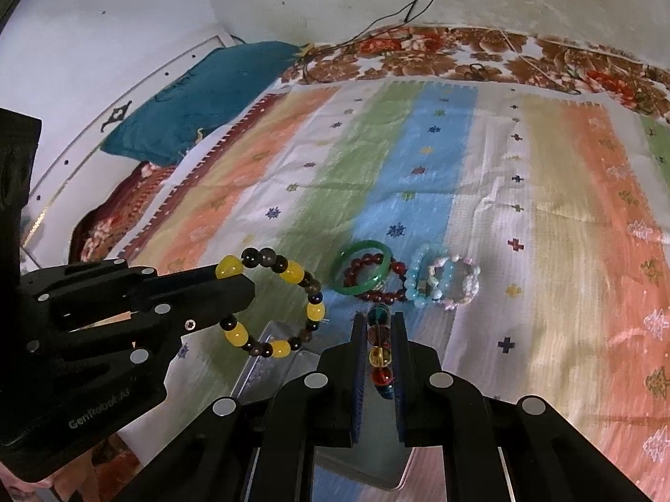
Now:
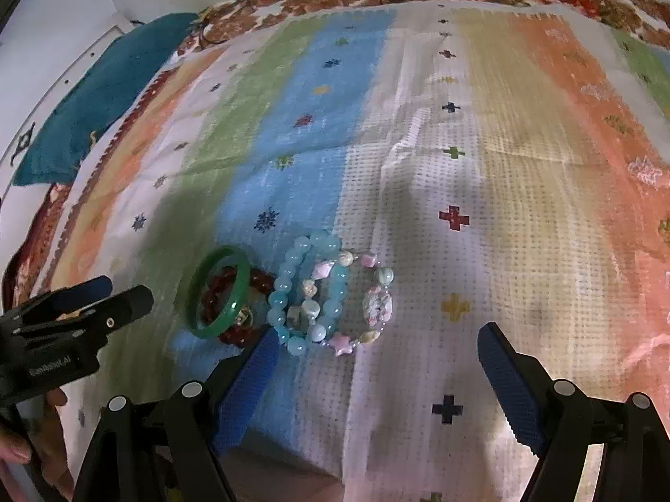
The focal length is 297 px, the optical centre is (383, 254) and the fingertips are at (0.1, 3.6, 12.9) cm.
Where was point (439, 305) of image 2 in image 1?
[504, 290]
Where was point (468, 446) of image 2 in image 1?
[517, 366]
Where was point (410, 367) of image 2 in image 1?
[486, 321]
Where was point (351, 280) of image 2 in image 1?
[455, 271]
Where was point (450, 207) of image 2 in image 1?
[513, 238]
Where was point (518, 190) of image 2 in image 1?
[552, 234]
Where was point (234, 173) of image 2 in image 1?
[366, 196]
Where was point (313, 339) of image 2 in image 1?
[433, 298]
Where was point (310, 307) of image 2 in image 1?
[433, 280]
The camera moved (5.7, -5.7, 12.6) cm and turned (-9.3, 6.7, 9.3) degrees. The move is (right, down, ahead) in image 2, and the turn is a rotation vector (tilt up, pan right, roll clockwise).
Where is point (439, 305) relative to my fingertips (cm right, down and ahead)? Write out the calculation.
In image 1: (504, 290)
Lens distortion: small
Corrected for the turn = (504, 290) rotated by (9.3, -6.7, -9.3) degrees = (465, 225)
Shift in y = 225 - 305 = -80 px
Pixels from centre = 225 - 254 = -29 px
Depth = (focal length * move down - pixels from centre * move ahead) / shift = (297 * (-5.7) - (-29) * 12.6) / (-80) = (-1692.9 - (-365.4)) / (-80) = -1327.5 / (-80) = 16.6 cm
Right of the camera = (x - centre x) * depth / focal length = (439 - 383) * 16.6 / 297 = 3.1 cm
Down from the camera = (y - centre y) * depth / focal length = (305 - 254) * 16.6 / 297 = 2.9 cm
From the fingertips = (right, down, depth) - fingertips = (3.1, 2.9, 16.6) - (0.1, 3.6, 12.9) = (3.0, -0.7, 3.7) cm
Between the fingers? no
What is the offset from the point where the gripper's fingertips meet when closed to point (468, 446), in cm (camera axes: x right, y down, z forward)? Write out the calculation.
In image 1: (517, 366)
Lens distortion: too large to triangulate
Depth by eye ≈ 12.6 cm
Right of the camera ≈ 4.4 cm
Down from the camera ≈ 10.0 cm
From the fingertips = (right, down, depth) - fingertips = (4.4, 10.0, 12.6) - (0.1, 3.6, 12.9) = (4.3, 6.4, -0.3) cm
Between the fingers? no
